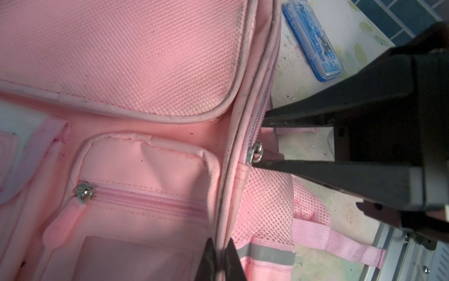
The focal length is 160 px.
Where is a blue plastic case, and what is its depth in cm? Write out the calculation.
Location: (318, 51)
Endpoints: (300, 45), (324, 32)
Size in the image = √((324 - 300)² + (45 - 32)²) = 27 px
Physical size ≈ 5.2 cm
Distance from the camera = focal length × physical size / size in the image = 160 × 5.2 / 27 = 30.8 cm
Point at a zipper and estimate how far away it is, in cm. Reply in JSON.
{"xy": [145, 200], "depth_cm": 10.5}
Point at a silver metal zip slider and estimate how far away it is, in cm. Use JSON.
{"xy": [255, 153], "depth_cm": 9.0}
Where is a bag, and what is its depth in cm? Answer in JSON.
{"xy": [136, 85], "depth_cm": 9.7}
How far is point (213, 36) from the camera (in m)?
0.097
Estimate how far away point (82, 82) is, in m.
0.098
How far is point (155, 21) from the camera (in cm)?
10.0
